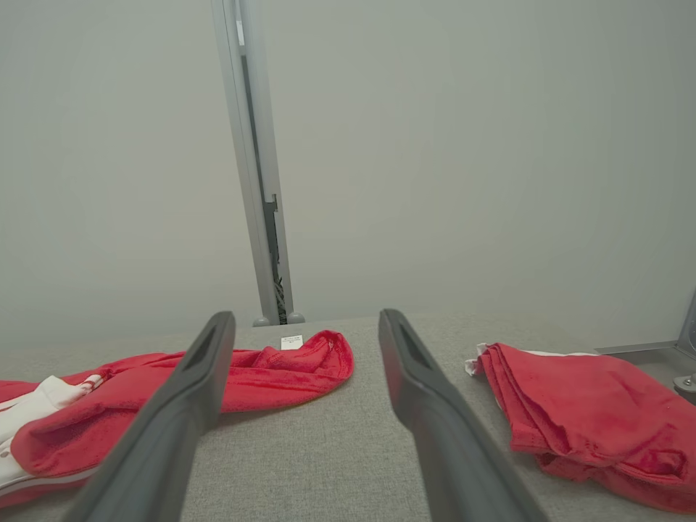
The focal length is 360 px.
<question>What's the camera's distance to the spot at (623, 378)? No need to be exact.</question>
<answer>30 centimeters</answer>
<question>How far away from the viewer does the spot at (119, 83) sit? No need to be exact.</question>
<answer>58 centimeters</answer>
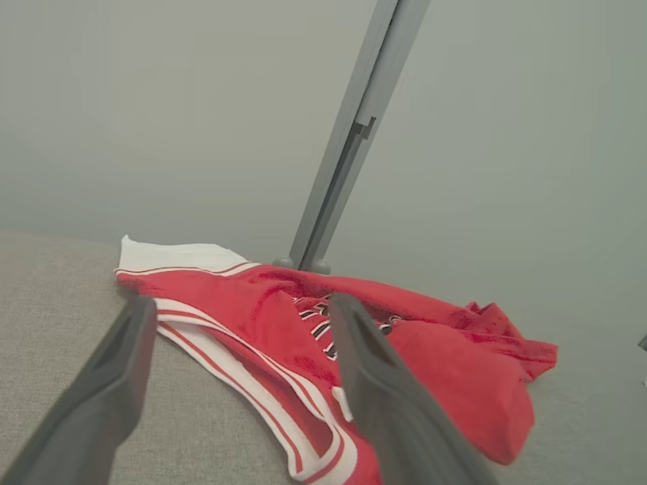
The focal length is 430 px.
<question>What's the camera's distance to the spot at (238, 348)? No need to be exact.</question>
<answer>27 centimeters</answer>
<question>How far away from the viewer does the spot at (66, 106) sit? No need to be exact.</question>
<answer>54 centimeters</answer>
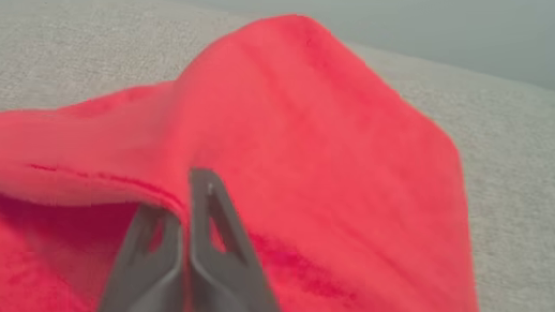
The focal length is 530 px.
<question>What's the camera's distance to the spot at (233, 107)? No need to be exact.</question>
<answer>14 centimeters</answer>
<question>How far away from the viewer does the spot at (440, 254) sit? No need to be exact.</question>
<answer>15 centimeters</answer>
